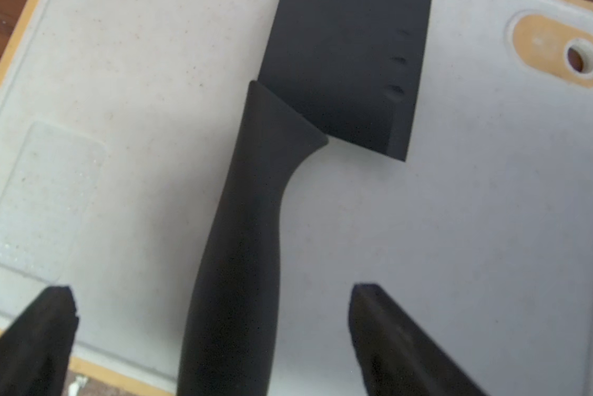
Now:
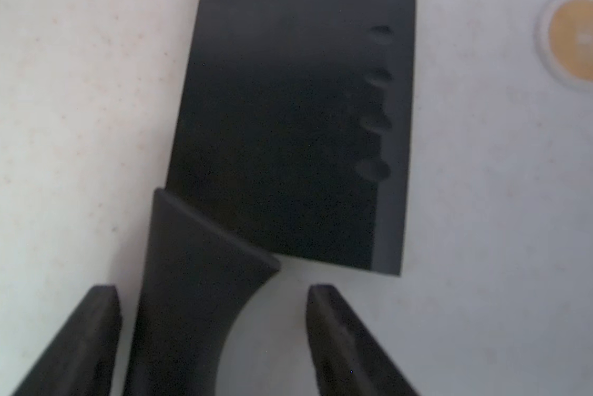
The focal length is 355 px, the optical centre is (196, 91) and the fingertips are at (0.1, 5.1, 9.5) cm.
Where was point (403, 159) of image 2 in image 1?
[414, 90]
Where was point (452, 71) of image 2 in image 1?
[444, 41]
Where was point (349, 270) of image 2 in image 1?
[371, 152]
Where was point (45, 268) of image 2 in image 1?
[151, 98]
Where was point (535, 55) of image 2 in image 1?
[502, 44]
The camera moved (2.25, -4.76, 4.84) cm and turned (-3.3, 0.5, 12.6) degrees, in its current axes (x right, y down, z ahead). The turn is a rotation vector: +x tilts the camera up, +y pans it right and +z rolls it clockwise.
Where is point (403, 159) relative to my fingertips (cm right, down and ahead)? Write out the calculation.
Match in image 1: (414, 90)
Lens distortion: small
Without the rotation = (414, 90) rotated by (3.3, -0.5, -12.6) degrees = (403, 22)
Parallax in y = 22 - 159 = -137 px
Pixels from centre = 22 - 91 = -69 px
Depth = (focal length * move down - pixels from centre * move ahead) / parallax = (355 * (-4.76) - (-69) * 4.84) / (-137) = (-1689.8 - (-333.96)) / (-137) = -1355.84 / (-137) = 9.9 cm
Right of the camera = (x - centre x) * depth / focal length = (403 - 196) * 9.9 / 355 = 5.8 cm
Down from the camera = (y - centre y) * depth / focal length = (159 - 91) * 9.9 / 355 = 1.9 cm
From the fingertips = (right, down, depth) - fingertips = (5.8, 1.9, 9.9) - (0.1, 5.1, 9.5) = (5.7, -3.2, 0.4) cm
Between the fingers? no
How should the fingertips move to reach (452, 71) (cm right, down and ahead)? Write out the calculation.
Match in image 1: (444, 41)
Lens distortion: small
Without the rotation = (444, 41) rotated by (3.3, -0.5, -12.6) degrees = (424, -33)
Parallax in y = -33 - 71 = -104 px
Pixels from centre = -33 - 91 = -124 px
Depth = (focal length * move down - pixels from centre * move ahead) / parallax = (355 * (-4.76) - (-124) * 4.84) / (-104) = (-1689.8 - (-600.16)) / (-104) = -1089.64 / (-104) = 10.5 cm
Right of the camera = (x - centre x) * depth / focal length = (452 - 196) * 10.5 / 355 = 7.6 cm
Down from the camera = (y - centre y) * depth / focal length = (71 - 91) * 10.5 / 355 = -0.6 cm
From the fingertips = (right, down, depth) - fingertips = (7.6, -0.6, 10.5) - (0.1, 5.1, 9.5) = (7.5, -5.7, 1.0) cm
Between the fingers? no
